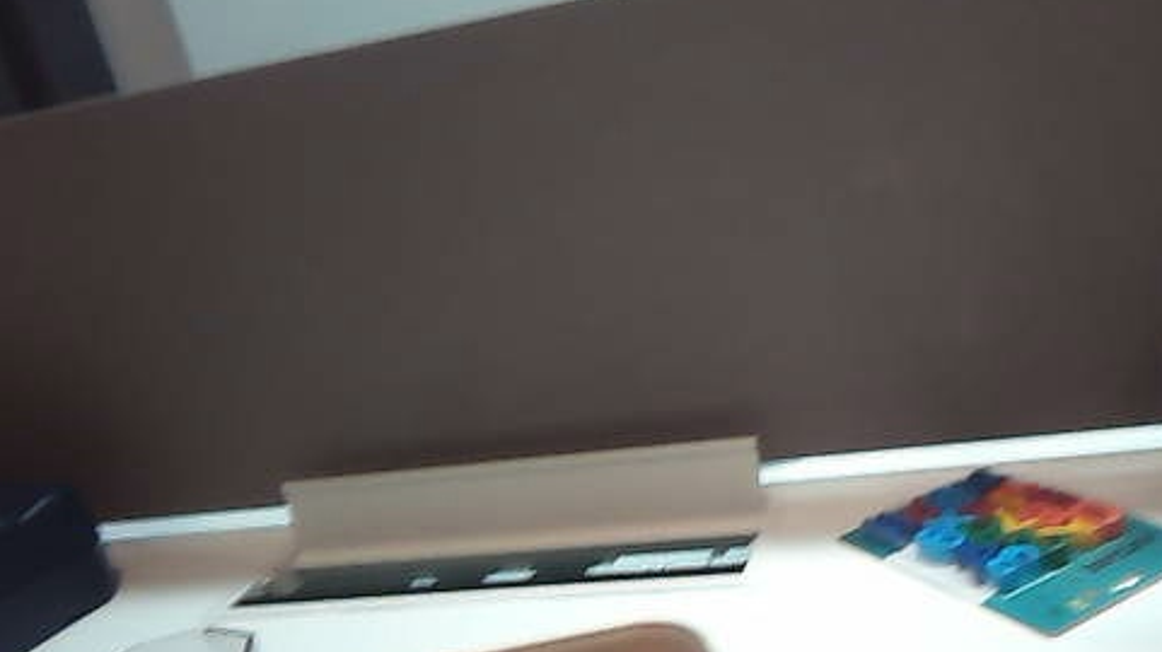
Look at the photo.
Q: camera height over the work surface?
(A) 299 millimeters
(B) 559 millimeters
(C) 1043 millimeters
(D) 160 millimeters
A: A
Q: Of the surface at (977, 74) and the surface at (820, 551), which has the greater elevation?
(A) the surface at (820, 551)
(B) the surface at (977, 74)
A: B
